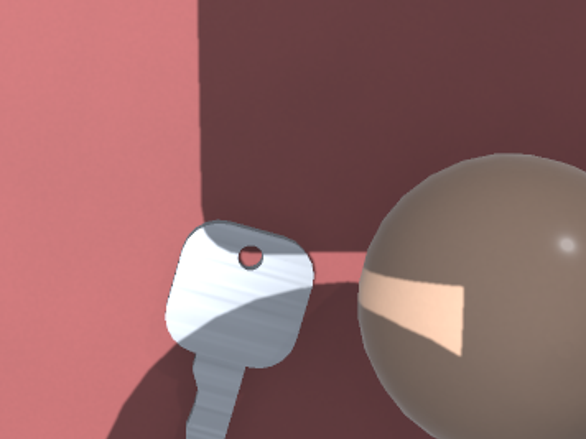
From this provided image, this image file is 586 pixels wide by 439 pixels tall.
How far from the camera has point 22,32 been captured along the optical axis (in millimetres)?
161

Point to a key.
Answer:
(224, 342)

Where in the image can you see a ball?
[517,308]

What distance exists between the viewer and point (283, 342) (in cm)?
17.0

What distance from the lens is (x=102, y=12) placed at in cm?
16.1

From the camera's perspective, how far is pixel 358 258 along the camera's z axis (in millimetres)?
172

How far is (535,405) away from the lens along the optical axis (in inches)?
5.31

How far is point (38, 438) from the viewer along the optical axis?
6.76 inches
